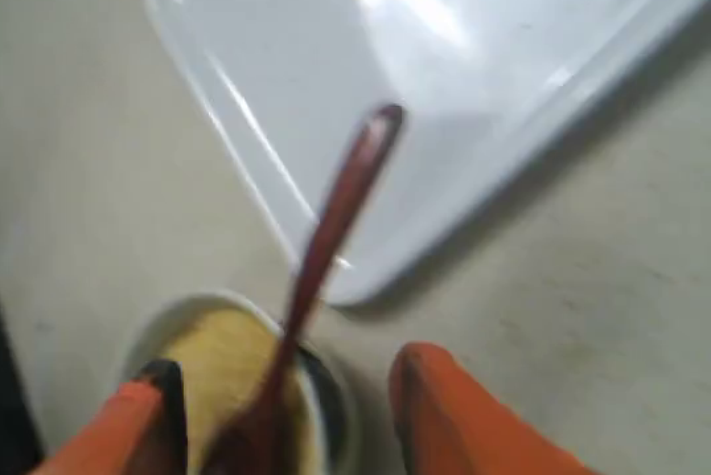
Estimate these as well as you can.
Image vertical correction to aim the jaws at the wooden spoon at (245, 474): Down.
end effector lateral offset to the wooden spoon at (245, 474): Left: 0.5 inches.
forward distance from the jaw tips along the gripper's pointing direction to the wooden spoon at (245, 474): 2.5 inches.
